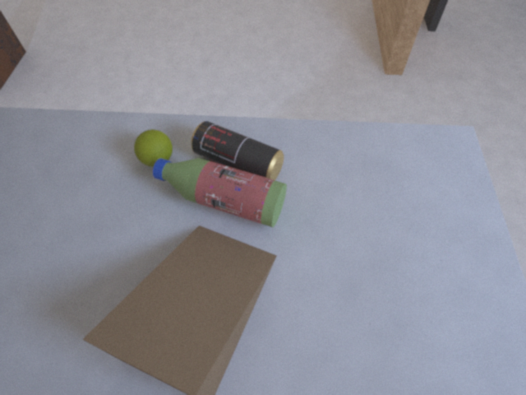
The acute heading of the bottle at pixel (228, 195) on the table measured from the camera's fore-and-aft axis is 69°.
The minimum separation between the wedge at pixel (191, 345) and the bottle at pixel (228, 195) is 2.8 centimeters.
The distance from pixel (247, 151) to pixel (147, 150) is 14.4 centimeters.
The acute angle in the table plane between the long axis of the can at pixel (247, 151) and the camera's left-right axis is 28°.
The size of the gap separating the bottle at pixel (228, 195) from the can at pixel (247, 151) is 0.5 centimeters.
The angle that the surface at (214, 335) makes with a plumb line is 62°.
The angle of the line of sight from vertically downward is 33°.
